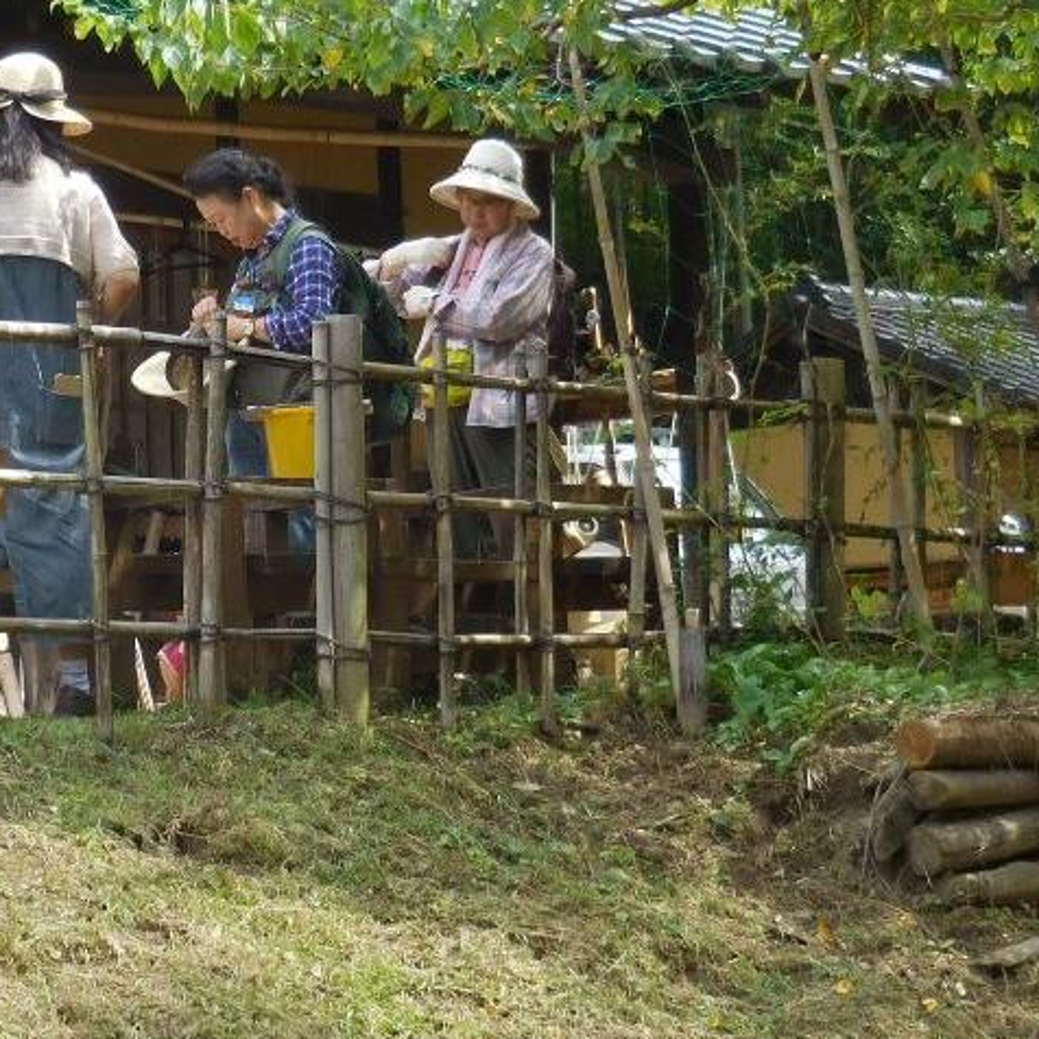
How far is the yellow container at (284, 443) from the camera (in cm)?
806.2
